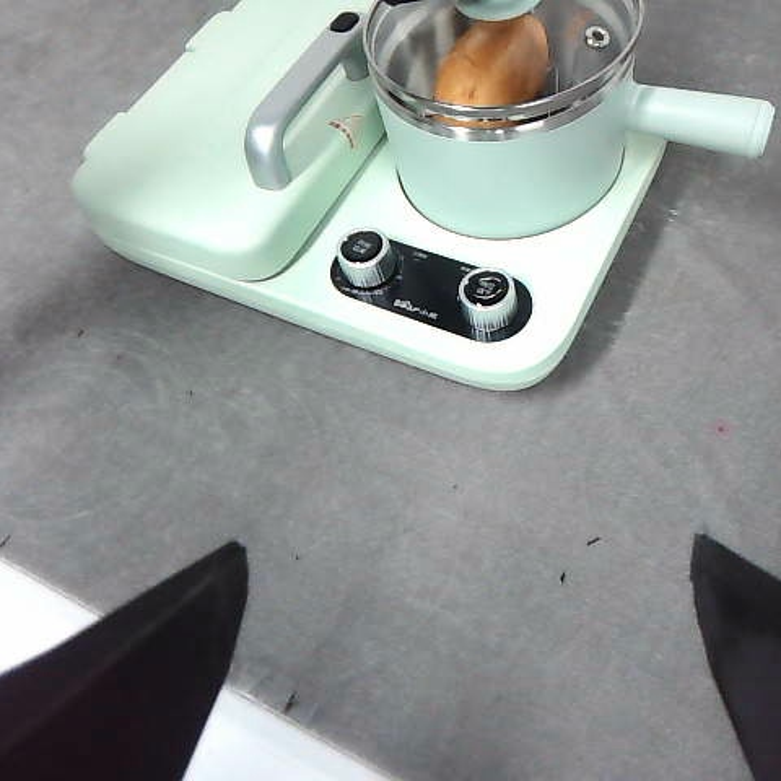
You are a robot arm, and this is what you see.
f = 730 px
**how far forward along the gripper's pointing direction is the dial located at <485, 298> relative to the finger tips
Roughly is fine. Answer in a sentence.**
That'd be 31 cm.

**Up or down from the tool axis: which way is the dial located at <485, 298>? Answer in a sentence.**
It's down in the gripper's frame.

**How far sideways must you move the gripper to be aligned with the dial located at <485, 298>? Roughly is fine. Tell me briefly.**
Best guess: 1 cm right.

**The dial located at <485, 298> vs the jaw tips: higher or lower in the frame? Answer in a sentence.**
In the frame, the dial located at <485, 298> appears higher than the jaw tips.

